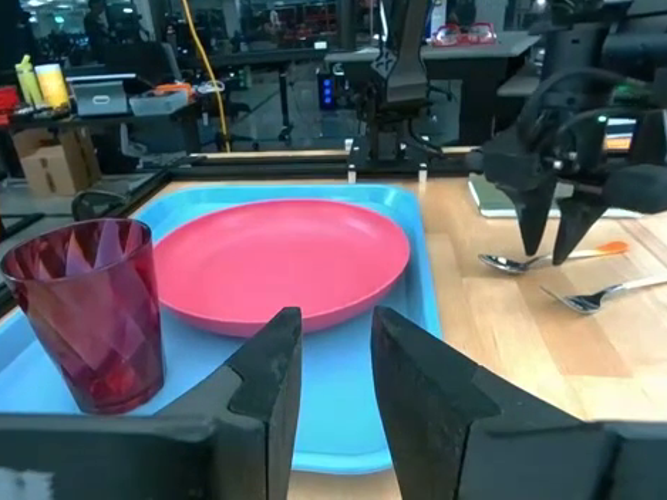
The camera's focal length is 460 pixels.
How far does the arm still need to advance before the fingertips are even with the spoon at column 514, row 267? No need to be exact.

35 cm

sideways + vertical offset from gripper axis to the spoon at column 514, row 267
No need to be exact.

right: 22 cm; down: 13 cm

